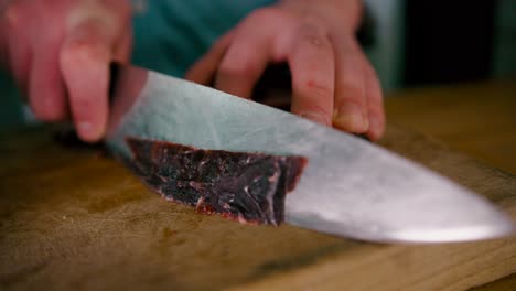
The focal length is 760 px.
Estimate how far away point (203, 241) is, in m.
0.327
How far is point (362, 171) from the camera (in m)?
0.310
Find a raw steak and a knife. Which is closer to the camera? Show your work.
Raw steak: pixel (218, 179), depth ≈ 35.2 cm
Knife: pixel (328, 176), depth ≈ 31.9 cm
Compare the depths: 31.9 < 35.2
Answer: knife
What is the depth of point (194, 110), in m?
0.373
